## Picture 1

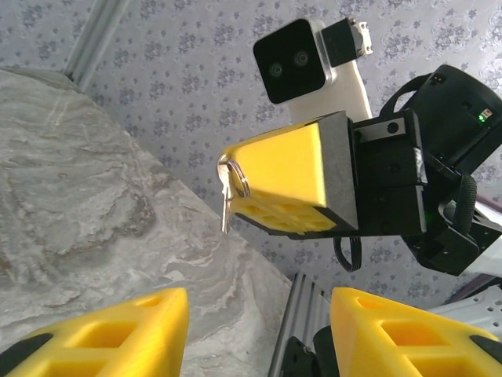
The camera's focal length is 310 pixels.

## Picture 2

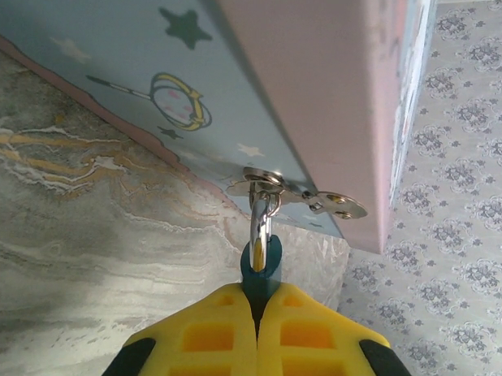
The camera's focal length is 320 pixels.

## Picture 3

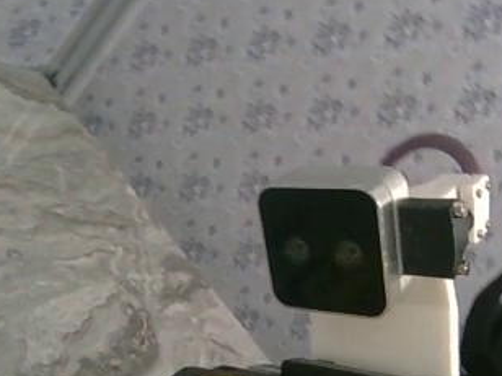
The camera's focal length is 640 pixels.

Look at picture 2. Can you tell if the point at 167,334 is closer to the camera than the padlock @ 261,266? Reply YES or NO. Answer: YES
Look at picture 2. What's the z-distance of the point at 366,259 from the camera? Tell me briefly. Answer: About 65.1 cm from the camera.
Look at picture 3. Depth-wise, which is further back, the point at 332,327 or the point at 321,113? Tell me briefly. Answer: It would be the point at 321,113.
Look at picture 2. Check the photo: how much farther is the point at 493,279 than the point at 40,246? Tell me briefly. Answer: Around 47.9 cm, I think.
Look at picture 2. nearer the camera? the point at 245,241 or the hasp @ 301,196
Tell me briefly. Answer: It's the hasp @ 301,196.
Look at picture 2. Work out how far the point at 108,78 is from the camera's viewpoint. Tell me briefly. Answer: Roughly 6.4 cm from the viewpoint.
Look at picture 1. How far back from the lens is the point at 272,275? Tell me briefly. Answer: About 65.9 cm.
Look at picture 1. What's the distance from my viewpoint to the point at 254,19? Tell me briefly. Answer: The camera is 63.0 cm from the point at 254,19.
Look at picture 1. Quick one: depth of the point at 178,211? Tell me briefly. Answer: Its depth is about 60.6 cm.
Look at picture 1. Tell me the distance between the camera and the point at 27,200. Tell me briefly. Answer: 40.5 cm or so.
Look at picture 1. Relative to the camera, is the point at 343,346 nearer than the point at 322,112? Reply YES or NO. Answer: YES
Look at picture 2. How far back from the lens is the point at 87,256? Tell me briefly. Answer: Its depth is about 9.4 cm.
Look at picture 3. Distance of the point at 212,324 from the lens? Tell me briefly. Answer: I'd estimate 70.9 cm.
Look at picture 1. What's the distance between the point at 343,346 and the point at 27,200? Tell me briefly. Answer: Just about 46.1 cm.
